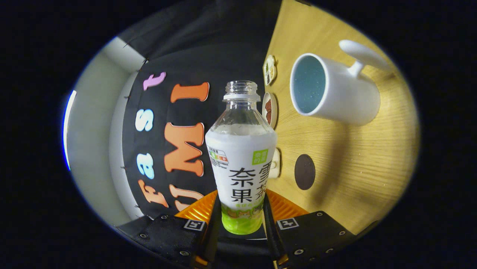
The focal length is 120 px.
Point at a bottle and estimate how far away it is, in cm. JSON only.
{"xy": [240, 135], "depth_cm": 7.8}
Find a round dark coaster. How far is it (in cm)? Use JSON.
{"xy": [303, 164], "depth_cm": 23.5}
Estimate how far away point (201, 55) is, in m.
0.751
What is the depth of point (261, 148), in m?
0.081
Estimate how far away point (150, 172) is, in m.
0.722
